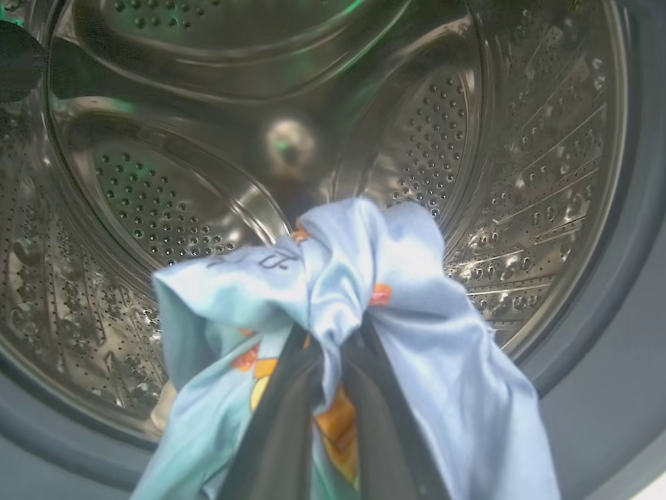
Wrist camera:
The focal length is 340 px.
### Give me the depth of the drum seen at column 176, row 173.
(a) 41 cm
(b) 19 cm
(a) 41 cm

### How far back from the lens is point column 184, row 46?
(a) 35 cm
(b) 109 cm
(c) 62 cm
(d) 193 cm
(a) 35 cm

### What's the distance to point column 328, row 192 from the camera position?
(a) 42 cm
(b) 27 cm
(a) 42 cm

### Looking at this photo, what's the depth of point column 155, row 246?
(a) 27 cm
(b) 44 cm
(c) 71 cm
(b) 44 cm

